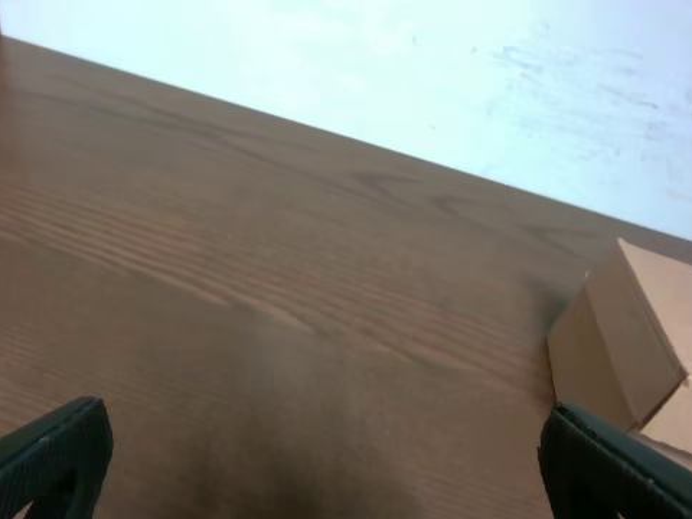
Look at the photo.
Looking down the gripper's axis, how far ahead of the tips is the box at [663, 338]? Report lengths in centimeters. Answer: 12cm forward.
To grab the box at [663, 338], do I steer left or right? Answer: Looks like right.
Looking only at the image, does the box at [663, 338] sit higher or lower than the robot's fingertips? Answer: The box at [663, 338] is higher in the image.
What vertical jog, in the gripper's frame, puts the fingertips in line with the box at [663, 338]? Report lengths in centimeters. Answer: Go 7cm down.
